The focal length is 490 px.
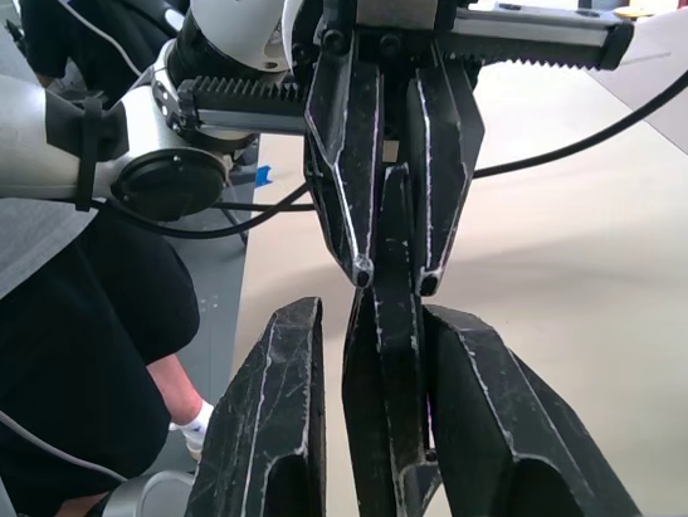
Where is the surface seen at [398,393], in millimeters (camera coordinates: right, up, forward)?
(9, -23, 85)

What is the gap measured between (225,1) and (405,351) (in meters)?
0.171

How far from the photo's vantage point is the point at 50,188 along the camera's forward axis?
0.255 m

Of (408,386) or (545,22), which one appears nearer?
(408,386)

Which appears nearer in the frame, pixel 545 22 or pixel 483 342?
pixel 483 342

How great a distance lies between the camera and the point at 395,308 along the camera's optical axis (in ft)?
0.286

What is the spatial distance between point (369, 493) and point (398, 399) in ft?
0.074

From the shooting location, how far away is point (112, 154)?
0.260 metres

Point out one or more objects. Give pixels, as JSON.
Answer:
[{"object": "seated person", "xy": [88, 340]}]

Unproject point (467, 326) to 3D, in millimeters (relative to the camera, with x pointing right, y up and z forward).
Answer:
(19, -10, 76)

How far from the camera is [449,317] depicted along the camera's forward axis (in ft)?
0.256

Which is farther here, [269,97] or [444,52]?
[269,97]

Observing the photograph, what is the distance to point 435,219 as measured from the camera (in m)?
0.090

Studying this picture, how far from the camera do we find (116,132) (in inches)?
10.20

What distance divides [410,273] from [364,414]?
0.027 metres

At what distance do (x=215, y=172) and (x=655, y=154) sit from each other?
359 mm

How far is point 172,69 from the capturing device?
0.807 feet

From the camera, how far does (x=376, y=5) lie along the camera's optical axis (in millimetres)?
119
